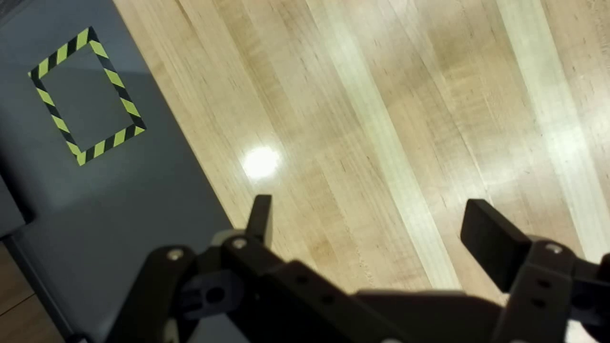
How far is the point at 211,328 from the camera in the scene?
6.178ft

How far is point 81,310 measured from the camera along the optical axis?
211.4 centimetres

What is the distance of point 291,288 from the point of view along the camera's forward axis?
0.280 feet

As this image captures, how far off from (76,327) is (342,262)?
2475 mm

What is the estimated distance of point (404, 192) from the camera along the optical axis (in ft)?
1.094

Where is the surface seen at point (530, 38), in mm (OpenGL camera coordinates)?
(173, 102, -270)

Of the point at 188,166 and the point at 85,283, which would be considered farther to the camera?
the point at 85,283

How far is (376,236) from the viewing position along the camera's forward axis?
355mm

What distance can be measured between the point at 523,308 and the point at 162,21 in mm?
380

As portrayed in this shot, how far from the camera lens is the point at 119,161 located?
5.550ft

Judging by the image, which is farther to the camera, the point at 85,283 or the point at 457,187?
the point at 85,283

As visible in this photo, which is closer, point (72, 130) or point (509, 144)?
point (509, 144)

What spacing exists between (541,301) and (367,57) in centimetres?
25.9

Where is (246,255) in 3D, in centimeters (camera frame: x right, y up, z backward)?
(-1.8, -2.6, -10.7)

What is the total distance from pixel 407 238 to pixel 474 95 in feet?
0.481

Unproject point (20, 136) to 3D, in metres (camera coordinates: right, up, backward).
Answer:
(-1.499, 0.186, -1.840)

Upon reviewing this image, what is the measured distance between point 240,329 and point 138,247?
195.9 cm

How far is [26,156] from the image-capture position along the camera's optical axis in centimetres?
186.9

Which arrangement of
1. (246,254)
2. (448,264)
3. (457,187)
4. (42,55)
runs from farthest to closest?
(42,55)
(448,264)
(457,187)
(246,254)

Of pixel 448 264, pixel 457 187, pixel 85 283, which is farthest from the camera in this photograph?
pixel 85 283

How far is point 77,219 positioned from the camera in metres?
1.906

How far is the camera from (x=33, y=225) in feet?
6.628

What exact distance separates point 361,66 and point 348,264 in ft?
0.664
